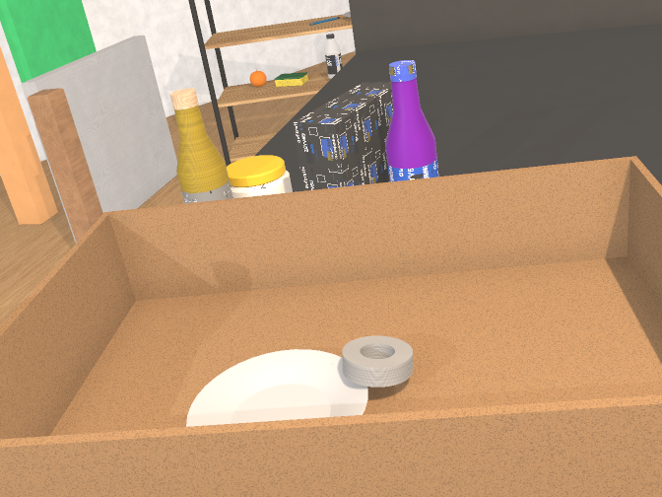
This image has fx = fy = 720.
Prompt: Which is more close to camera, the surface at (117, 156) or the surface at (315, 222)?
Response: the surface at (315, 222)

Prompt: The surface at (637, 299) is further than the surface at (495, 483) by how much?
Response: around 268 mm

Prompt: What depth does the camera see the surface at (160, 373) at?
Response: around 738 mm

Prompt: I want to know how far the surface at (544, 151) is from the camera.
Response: around 1142 mm

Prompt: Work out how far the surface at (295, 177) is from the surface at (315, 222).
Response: around 397 mm

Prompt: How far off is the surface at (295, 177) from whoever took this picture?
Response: around 1203 mm

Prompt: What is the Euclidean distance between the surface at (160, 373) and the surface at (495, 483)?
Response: around 398 mm

